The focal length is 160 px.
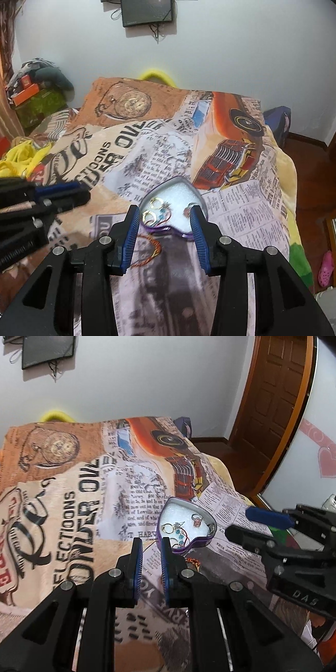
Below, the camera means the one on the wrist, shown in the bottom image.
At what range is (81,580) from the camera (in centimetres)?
15.4

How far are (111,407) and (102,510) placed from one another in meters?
1.218

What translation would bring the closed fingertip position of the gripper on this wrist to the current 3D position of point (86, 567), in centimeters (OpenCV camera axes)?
(-9.0, 4.8, 4.3)

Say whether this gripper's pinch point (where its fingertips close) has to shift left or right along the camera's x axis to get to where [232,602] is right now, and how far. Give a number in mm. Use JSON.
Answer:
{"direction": "right", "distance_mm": 43}

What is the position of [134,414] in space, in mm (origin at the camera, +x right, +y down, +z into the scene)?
(-288, -799, 1239)

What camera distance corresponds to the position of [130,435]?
1.959ft

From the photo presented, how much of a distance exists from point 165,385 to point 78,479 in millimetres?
1366

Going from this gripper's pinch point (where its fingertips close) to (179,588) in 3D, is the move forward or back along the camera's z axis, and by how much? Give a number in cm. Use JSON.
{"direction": "back", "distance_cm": 5.8}

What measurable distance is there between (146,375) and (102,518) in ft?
4.405

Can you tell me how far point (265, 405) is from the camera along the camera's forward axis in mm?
1317

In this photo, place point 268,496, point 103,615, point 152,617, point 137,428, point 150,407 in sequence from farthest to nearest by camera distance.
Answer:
point 150,407
point 268,496
point 137,428
point 152,617
point 103,615

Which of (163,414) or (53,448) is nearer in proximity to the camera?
(53,448)

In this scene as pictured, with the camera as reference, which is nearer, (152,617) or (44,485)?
(152,617)

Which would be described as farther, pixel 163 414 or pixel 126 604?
pixel 163 414

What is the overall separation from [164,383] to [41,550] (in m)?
1.505

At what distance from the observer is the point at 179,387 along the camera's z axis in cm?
122.0

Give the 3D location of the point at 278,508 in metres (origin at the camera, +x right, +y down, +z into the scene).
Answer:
(0.918, 0.034, 1.084)

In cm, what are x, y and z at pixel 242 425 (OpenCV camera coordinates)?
(98.8, -100.7, 173.3)

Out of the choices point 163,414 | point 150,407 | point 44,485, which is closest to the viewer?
point 44,485

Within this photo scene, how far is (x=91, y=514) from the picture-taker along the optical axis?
240mm

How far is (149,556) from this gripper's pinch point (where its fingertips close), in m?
0.119

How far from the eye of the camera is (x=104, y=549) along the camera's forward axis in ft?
0.704

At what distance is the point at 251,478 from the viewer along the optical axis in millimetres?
1598

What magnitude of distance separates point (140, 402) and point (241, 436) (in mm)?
1357

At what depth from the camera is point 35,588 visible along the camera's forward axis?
0.462ft

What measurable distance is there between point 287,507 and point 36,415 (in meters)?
2.080

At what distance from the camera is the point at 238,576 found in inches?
8.56
